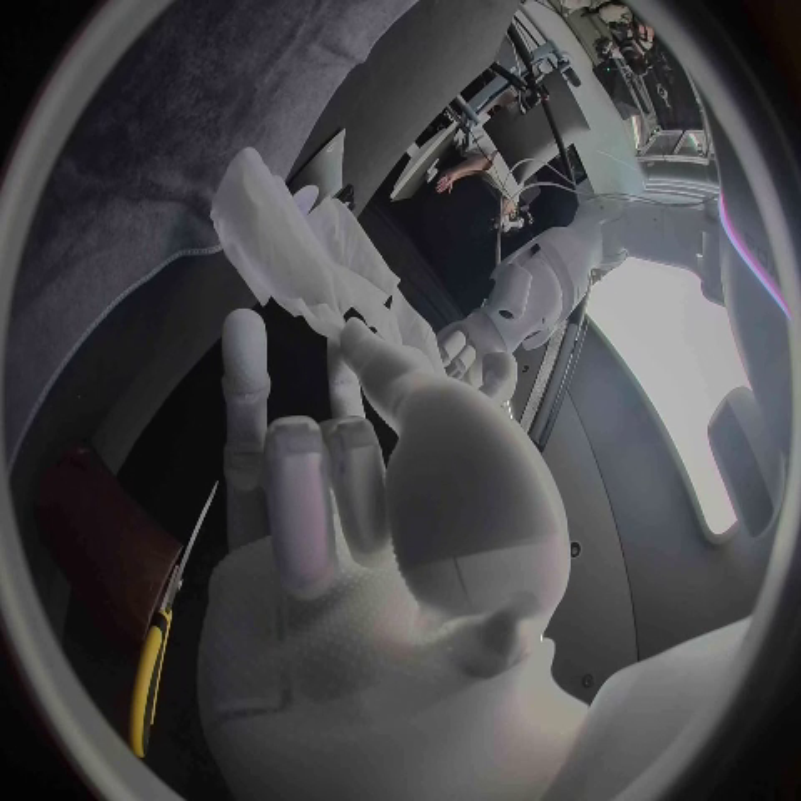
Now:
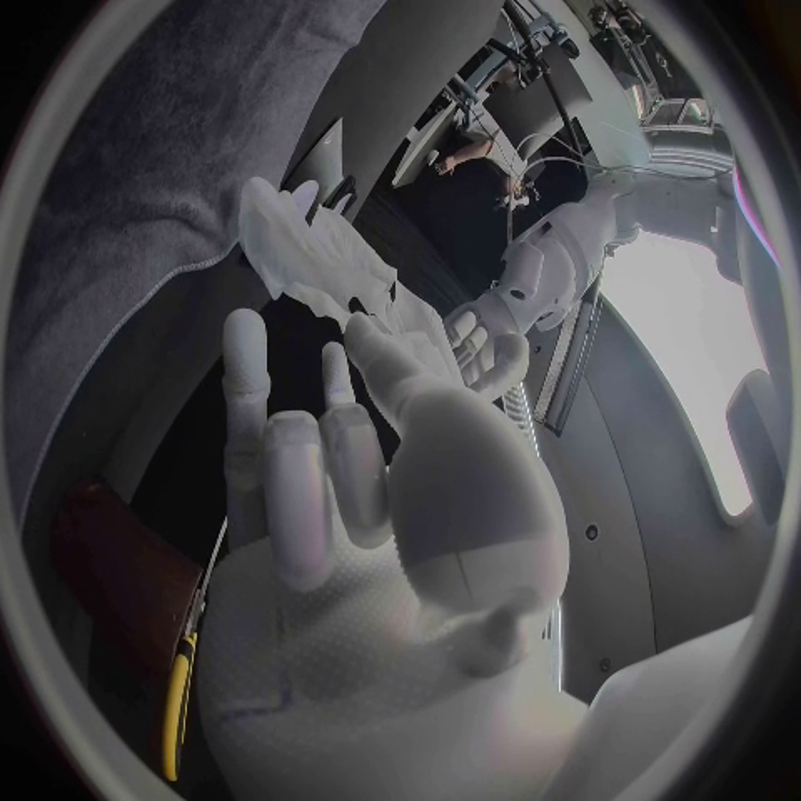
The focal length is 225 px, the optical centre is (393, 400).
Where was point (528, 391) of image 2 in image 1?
[513, 410]
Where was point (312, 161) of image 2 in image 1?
[314, 167]
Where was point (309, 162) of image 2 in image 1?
[311, 168]
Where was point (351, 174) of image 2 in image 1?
[350, 183]
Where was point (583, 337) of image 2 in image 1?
[568, 356]
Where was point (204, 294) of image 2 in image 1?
[204, 280]
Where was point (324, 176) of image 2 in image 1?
[324, 182]
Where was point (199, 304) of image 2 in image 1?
[199, 289]
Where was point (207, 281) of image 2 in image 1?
[209, 268]
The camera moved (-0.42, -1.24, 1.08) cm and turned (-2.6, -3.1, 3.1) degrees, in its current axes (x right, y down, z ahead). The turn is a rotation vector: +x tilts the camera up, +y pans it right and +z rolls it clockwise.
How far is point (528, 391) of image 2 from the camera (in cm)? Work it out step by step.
Same point in image 1: (513, 410)
Lens distortion: too large to triangulate
Estimated depth ≈ 181.7 cm
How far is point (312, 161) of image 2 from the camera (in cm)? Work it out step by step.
Same point in image 1: (314, 167)
Lens distortion: too large to triangulate
Estimated depth ≈ 18.6 cm
